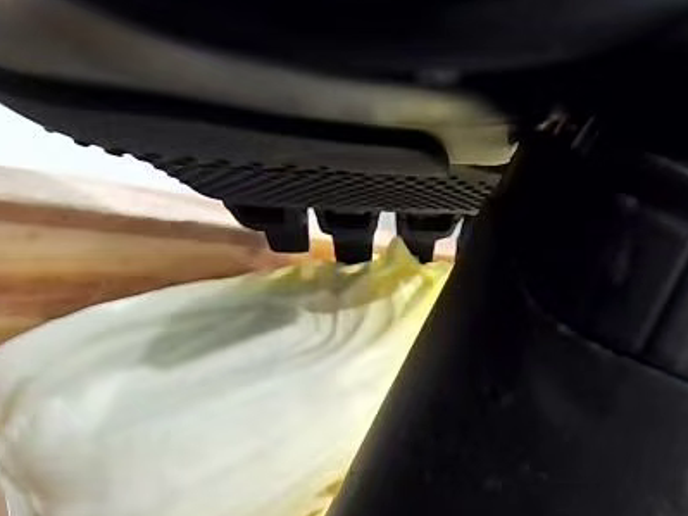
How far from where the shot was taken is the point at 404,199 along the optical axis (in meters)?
0.085

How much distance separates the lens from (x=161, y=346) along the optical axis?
131mm

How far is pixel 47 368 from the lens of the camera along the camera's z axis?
0.124m

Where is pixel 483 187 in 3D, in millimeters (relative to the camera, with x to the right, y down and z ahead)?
(20, -10, 75)

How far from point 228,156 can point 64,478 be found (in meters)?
0.090

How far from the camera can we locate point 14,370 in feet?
0.405

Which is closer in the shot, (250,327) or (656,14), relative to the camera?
(656,14)

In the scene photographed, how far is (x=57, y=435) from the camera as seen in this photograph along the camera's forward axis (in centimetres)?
11.8

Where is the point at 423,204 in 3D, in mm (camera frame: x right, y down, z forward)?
(13, -9, 86)

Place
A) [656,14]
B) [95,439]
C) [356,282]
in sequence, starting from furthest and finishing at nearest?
1. [356,282]
2. [95,439]
3. [656,14]

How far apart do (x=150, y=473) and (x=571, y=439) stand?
4.27 inches

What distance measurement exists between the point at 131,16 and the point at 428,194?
4.4 centimetres

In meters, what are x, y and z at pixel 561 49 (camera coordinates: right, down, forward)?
(0.018, -0.017, 0.044)

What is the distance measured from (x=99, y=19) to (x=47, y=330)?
0.336 feet

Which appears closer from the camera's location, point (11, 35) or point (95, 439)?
point (11, 35)

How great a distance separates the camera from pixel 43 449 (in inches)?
4.62

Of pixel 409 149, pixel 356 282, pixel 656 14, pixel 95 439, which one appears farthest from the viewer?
pixel 356 282

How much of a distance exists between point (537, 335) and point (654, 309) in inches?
0.41

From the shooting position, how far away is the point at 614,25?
42 millimetres

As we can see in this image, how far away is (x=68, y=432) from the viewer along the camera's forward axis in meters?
0.119

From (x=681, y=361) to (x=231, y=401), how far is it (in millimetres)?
114

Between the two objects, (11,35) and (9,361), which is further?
(9,361)

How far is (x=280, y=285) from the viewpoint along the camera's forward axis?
152mm
